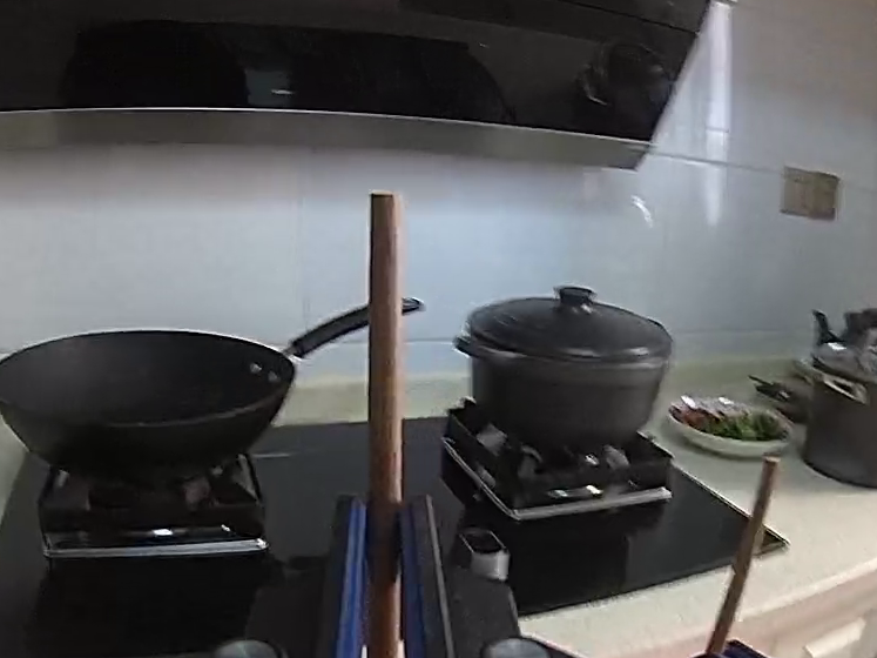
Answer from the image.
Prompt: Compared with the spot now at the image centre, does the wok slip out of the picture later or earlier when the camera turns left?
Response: later

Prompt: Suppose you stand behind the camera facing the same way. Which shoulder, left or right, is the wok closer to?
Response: left

